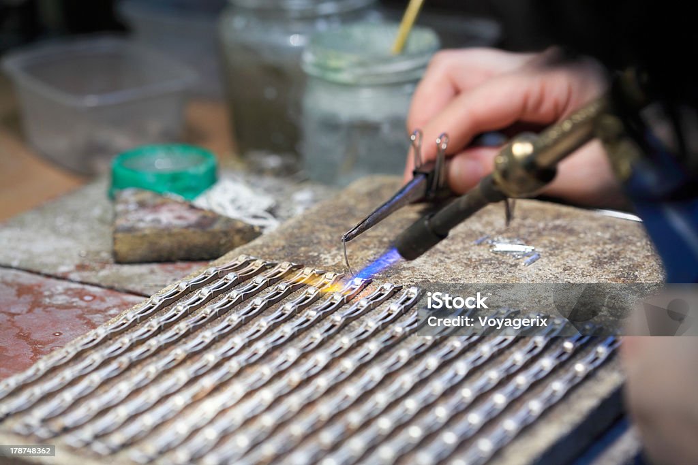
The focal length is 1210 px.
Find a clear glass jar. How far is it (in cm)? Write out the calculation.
Pixel: (360, 99)
Opposite edges: (330, 183), (386, 24)
Apparent size = √((386 − 330)² + (183 − 24)²) = 169 px
Real size ≈ 8.8 cm
Depth = focal length × real size ÷ apparent size = 1210 × 8.8 ÷ 169 = 63.0 cm
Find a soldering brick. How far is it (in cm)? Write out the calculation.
Pixel: (172, 229)
Opposite edges: (114, 224), (259, 235)
Apparent size = √((259 − 114)² + (235 − 224)²) = 145 px
Real size ≈ 6.6 cm
Depth = focal length × real size ÷ apparent size = 1210 × 6.6 ÷ 145 = 55.1 cm
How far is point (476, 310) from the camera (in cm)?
47.0
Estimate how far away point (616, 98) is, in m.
0.40
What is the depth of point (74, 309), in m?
0.51
